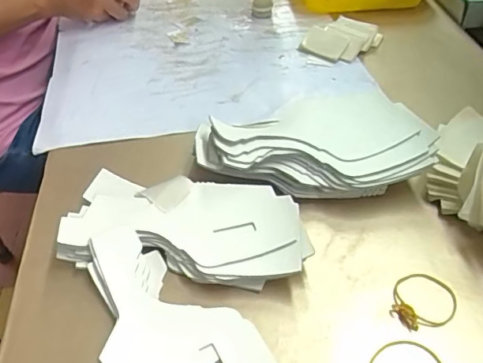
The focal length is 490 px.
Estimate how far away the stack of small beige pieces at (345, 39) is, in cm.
63.1
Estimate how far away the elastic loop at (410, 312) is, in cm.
36.0
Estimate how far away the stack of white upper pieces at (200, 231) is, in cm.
41.1
